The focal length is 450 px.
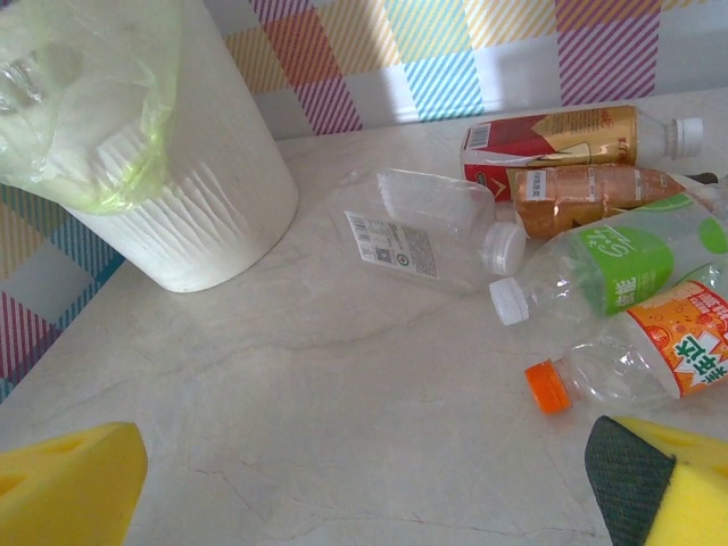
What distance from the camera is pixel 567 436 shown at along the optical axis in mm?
276

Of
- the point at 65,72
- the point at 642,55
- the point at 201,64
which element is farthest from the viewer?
the point at 642,55

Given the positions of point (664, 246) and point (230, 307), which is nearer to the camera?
point (664, 246)

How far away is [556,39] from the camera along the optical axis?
1.491 feet

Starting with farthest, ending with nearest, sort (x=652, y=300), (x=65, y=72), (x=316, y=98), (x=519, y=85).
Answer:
(x=316, y=98) → (x=519, y=85) → (x=65, y=72) → (x=652, y=300)

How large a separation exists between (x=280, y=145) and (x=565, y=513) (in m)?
0.612

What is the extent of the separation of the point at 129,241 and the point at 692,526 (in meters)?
0.495

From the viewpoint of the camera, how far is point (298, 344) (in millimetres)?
412

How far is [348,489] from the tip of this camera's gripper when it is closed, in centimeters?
24.1

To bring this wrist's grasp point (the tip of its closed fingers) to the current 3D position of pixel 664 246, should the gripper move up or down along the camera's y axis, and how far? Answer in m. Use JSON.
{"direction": "up", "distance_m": 0.052}

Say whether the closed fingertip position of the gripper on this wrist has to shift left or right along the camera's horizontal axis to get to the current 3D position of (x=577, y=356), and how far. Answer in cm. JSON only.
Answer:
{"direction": "right", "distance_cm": 12.8}

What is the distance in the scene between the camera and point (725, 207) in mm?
283

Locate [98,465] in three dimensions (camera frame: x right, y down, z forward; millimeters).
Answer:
(-46, 34, 79)

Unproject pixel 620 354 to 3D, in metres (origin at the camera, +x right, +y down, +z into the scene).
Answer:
(0.146, 0.044, 0.247)

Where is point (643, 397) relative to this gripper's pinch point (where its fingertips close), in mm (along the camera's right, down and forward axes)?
(158, 34, 155)

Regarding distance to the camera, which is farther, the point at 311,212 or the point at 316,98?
the point at 316,98

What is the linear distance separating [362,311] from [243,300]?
5.83 inches

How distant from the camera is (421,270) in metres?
0.382

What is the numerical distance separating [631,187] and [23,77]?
0.448 meters

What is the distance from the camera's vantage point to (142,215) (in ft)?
1.405

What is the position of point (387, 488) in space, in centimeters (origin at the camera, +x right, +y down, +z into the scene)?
(1.9, 14.3, 29.6)

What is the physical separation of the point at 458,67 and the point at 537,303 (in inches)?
13.30

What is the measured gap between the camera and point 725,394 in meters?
0.258

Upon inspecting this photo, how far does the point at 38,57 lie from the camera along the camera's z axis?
12.50 inches

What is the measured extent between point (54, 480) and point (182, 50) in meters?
0.395

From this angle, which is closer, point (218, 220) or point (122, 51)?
point (122, 51)

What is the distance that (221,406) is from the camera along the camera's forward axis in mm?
398
